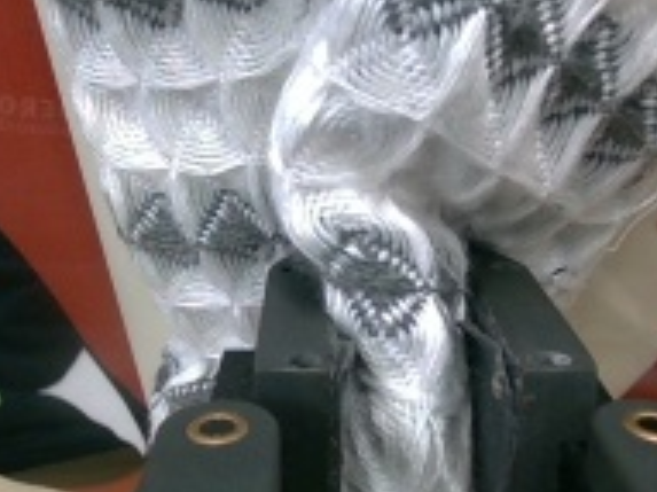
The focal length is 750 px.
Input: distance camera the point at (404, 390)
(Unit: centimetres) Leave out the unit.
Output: 7.7
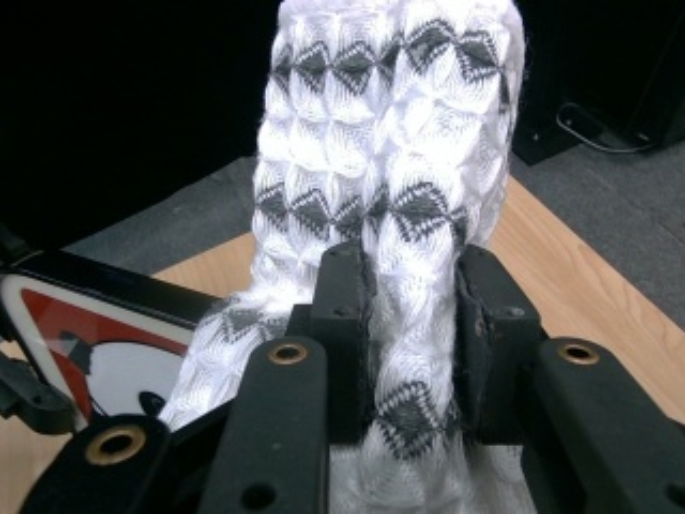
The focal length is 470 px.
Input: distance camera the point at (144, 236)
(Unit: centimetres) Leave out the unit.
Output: 132.2
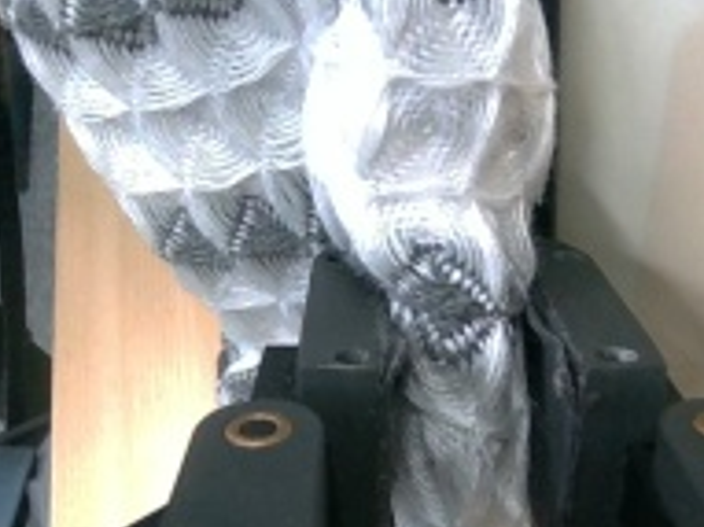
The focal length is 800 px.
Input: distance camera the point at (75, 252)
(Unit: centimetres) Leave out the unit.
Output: 28.7
